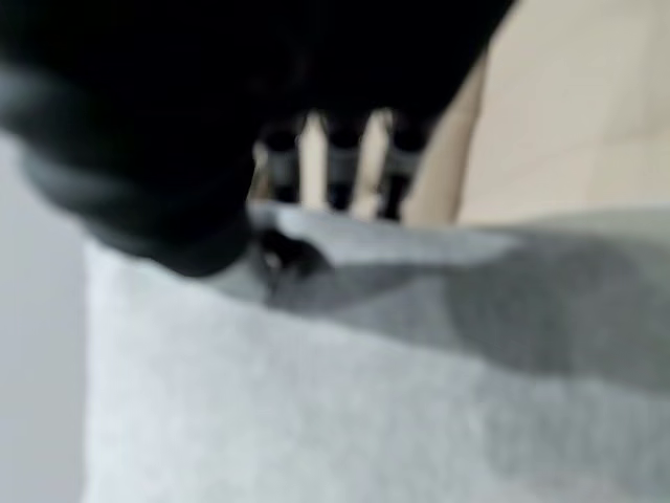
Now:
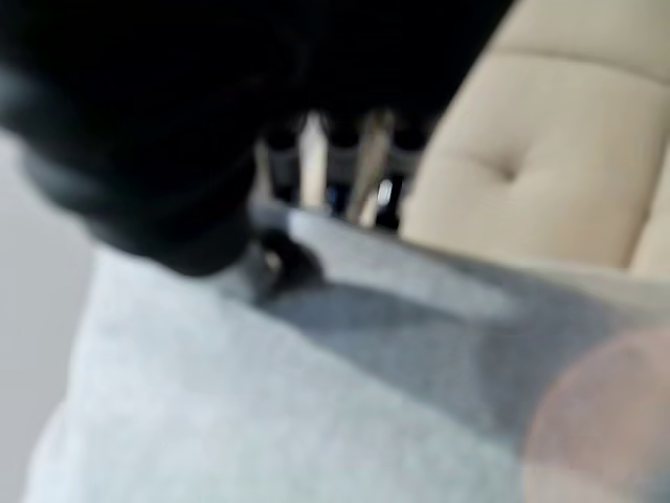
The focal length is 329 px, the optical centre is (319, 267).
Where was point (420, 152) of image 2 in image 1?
on the gripper
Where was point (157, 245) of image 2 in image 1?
on the gripper
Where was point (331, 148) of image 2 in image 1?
on the gripper
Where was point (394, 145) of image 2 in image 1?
on the gripper
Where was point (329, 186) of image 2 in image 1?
on the gripper
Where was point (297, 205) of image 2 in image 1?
on the gripper
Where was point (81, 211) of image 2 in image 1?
on the gripper
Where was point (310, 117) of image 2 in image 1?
on the gripper
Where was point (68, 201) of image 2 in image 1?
on the gripper
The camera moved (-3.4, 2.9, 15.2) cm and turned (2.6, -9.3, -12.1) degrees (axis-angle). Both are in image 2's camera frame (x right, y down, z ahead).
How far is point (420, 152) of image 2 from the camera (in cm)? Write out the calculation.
Match in image 1: it moves with the camera, so can't triangulate
Depth ~ 10.2 cm
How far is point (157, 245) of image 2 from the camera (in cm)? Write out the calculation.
Match in image 1: it moves with the camera, so can't triangulate
Depth ~ 6.0 cm
